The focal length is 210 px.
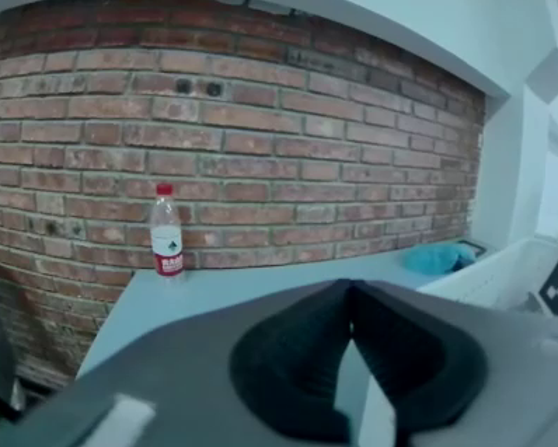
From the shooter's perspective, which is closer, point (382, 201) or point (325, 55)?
point (325, 55)

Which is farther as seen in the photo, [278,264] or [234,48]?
[278,264]

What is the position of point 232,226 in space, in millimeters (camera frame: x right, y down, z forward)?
(-118, 8, 556)

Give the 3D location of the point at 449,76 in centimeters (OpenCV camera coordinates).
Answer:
(60.8, -54.1, 48.6)

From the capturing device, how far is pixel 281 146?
508 mm

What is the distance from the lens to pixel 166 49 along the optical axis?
0.394 metres

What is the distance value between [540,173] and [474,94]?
0.553m

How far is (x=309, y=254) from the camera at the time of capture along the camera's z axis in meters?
0.617

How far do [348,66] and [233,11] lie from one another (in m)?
0.338

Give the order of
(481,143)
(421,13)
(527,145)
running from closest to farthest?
(421,13)
(527,145)
(481,143)

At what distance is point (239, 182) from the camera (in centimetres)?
52.4

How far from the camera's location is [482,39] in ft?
1.052

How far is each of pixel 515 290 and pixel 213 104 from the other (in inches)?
27.76

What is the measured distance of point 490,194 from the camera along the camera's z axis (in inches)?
24.34

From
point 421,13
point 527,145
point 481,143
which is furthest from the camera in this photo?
point 481,143

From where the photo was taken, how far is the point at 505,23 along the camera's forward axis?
0.291 m

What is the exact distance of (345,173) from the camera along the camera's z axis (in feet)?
1.824

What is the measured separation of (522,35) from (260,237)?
1.291m

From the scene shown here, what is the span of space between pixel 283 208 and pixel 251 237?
0.113 m

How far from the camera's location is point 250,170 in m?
0.517

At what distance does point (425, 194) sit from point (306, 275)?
506 millimetres

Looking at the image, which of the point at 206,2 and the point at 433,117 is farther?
the point at 433,117

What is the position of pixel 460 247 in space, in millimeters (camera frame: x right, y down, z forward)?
(562, 106, 520)
